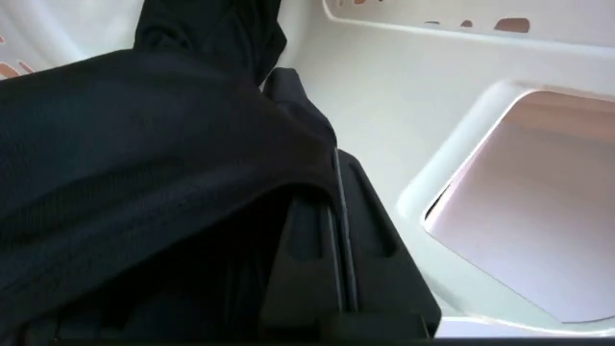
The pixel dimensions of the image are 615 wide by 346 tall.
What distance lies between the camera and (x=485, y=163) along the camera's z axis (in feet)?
1.600

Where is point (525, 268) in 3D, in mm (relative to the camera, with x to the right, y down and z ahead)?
(282, 124, 400)

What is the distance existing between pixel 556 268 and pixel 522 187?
11.3 centimetres

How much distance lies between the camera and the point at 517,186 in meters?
0.442

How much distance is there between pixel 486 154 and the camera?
0.490 m

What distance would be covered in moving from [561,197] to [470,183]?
11.9cm

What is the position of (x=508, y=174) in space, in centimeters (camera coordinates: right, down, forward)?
(29.7, 0.2, 45.7)

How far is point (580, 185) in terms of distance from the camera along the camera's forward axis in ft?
1.277

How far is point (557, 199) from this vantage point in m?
0.402

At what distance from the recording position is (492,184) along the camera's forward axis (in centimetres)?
46.9

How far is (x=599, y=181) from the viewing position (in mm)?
377

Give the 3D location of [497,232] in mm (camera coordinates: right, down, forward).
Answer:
(270, 84, 440)

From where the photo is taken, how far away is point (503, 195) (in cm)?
45.2

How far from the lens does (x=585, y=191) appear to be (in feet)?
1.258
